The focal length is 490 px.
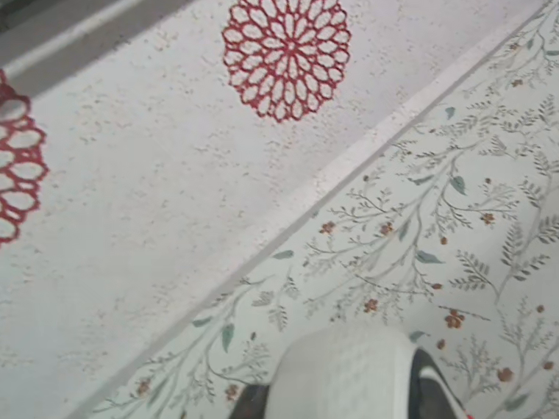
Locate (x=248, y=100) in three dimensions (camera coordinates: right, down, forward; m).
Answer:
(-0.033, -0.118, 0.562)

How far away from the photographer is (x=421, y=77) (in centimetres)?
65.7

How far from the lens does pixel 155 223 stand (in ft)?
1.837

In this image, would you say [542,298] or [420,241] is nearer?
[542,298]

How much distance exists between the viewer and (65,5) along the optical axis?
46.1 cm

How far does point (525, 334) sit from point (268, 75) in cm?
36.3

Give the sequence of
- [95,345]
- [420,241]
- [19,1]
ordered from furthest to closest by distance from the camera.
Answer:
[95,345], [420,241], [19,1]

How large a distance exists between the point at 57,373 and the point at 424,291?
37.2 centimetres

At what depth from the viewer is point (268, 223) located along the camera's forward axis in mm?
622

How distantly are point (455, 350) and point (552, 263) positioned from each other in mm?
107

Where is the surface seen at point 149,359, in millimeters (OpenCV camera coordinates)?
(-127, 139, 565)

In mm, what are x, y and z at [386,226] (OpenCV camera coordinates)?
(116, 15, 527)

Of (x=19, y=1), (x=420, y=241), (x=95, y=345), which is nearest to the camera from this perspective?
(x=19, y=1)

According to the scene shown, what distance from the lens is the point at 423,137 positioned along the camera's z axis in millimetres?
600

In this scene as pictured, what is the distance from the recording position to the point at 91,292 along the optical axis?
0.553 meters

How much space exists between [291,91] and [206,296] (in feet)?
0.789

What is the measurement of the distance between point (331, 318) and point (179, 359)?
0.165m

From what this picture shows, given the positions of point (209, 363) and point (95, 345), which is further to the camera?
point (95, 345)

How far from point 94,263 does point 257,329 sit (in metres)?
0.175

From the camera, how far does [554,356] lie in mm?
350

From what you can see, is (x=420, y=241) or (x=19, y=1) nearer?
(x=19, y=1)

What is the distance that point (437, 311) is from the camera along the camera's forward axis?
1.399 feet

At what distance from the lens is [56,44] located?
0.468 m
